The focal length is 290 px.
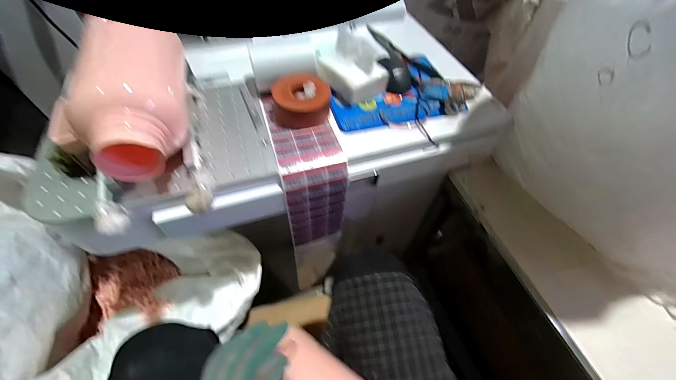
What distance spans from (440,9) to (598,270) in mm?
957

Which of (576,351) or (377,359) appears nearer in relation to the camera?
(377,359)

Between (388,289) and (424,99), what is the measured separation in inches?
14.21

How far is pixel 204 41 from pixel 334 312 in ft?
2.058

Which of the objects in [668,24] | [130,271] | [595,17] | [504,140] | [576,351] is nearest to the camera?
[668,24]

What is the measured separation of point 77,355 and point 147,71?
581 mm

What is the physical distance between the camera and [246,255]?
0.669 metres

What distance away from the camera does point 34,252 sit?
1.986ft

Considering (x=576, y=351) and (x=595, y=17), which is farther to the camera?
(x=576, y=351)

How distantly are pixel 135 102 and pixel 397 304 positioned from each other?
0.432 metres

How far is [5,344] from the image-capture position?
0.471 m

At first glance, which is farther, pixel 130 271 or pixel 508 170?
pixel 130 271

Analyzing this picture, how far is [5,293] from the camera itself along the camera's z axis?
508 mm

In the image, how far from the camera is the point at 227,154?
0.452m

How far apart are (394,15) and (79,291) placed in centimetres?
103.3

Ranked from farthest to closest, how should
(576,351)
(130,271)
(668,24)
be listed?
(130,271) > (576,351) > (668,24)

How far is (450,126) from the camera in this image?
52.0 centimetres

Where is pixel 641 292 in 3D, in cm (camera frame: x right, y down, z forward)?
(50.1, 16.9, 47.4)

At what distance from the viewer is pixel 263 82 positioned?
52.1 centimetres

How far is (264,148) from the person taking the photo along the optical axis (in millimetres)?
461

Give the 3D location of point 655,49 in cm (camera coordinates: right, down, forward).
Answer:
(31.0, -13.7, 27.9)

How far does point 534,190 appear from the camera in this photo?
51.2 cm

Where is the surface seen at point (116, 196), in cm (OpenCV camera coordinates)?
(-30.2, 0.9, 39.1)
